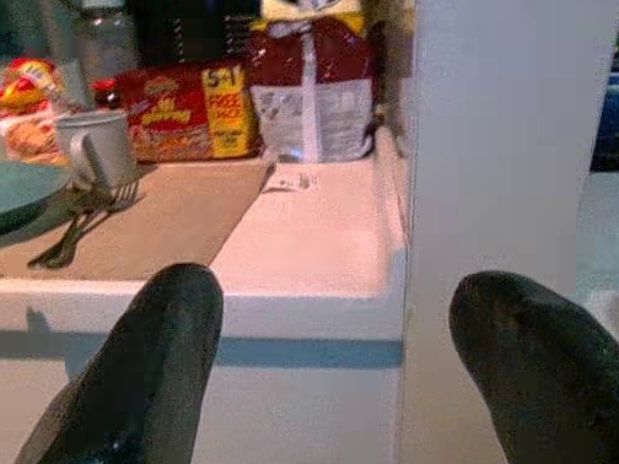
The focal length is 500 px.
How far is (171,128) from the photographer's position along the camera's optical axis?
63.9 centimetres

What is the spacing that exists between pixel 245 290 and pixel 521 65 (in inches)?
8.02

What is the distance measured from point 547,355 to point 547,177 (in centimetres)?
23.8

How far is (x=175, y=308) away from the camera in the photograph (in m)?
0.079

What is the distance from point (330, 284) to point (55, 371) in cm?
21.3

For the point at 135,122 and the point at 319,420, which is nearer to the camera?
the point at 319,420

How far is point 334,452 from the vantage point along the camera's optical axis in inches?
14.21

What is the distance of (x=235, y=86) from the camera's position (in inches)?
24.29

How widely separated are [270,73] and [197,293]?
544mm

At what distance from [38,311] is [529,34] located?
13.64 inches

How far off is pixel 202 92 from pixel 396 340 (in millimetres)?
432

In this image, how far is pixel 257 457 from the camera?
36.8cm

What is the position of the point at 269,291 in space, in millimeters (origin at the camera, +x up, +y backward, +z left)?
(-38, -316, 26)

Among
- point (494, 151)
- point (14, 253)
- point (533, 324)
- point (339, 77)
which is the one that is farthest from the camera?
point (339, 77)

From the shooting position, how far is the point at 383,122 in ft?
1.934

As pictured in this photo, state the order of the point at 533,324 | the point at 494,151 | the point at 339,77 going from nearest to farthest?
1. the point at 533,324
2. the point at 494,151
3. the point at 339,77

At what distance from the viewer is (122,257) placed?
1.260 ft

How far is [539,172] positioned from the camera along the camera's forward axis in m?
0.282

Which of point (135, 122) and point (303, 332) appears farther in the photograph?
point (135, 122)

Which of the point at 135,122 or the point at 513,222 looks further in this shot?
the point at 135,122

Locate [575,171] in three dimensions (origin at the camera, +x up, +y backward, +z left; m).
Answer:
(0.034, -0.281, -0.148)

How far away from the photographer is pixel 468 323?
9.9 cm

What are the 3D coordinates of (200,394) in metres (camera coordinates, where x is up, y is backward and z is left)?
(-0.028, -0.085, 0.019)
